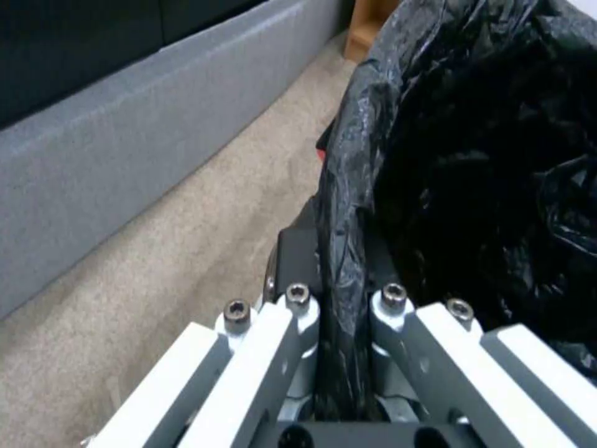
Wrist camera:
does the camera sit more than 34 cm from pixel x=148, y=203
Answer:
yes
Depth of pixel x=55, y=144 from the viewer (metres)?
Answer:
about 0.344 m
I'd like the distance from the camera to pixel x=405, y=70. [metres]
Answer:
about 0.134 m
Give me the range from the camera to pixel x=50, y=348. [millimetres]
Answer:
about 385 mm
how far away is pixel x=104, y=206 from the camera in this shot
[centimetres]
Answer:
about 44.1 cm
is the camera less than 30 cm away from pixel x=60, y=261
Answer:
no
